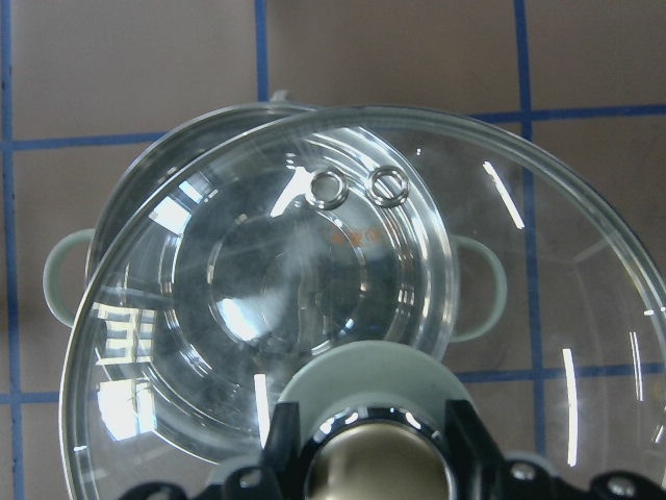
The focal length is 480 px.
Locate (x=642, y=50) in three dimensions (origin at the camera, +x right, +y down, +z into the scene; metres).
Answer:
(0.274, -0.177, 0.432)

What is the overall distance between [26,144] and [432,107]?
376mm

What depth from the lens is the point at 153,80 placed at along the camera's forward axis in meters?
0.443

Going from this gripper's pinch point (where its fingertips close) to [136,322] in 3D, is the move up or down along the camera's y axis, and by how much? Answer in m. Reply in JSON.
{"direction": "up", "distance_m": 0.024}

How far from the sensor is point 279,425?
0.454ft

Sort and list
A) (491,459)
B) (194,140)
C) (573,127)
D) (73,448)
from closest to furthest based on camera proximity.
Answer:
(491,459) → (73,448) → (194,140) → (573,127)

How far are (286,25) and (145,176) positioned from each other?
8.43 inches

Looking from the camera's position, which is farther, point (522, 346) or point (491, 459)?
point (522, 346)

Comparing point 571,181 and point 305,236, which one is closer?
point 571,181

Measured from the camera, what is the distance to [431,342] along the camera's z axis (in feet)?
0.916

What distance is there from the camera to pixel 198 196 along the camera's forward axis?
22.9 centimetres

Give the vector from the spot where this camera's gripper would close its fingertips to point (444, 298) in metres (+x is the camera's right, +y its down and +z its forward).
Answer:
(0.050, -0.030, 0.120)

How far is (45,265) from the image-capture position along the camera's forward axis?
0.439m

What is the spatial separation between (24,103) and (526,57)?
0.464 metres

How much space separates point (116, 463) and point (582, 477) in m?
0.327

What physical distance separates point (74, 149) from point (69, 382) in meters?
0.302

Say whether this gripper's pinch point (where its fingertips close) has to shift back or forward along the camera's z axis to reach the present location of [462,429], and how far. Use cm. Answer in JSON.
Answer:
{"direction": "back", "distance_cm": 2.5}

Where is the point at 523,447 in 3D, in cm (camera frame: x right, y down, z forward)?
(16.5, 17.9, 42.9)

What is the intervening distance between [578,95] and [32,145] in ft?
1.645

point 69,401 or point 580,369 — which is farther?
point 580,369

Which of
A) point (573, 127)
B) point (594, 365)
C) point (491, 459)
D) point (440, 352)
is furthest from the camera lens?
point (573, 127)

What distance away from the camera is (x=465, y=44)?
17.13 inches

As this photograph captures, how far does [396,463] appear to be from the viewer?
133mm

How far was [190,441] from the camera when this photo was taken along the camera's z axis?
0.242 metres

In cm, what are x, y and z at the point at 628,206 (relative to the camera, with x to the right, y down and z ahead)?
(25.9, -3.6, 43.0)

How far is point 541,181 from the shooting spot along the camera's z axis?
219 mm

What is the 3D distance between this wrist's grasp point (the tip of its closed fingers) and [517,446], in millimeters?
330
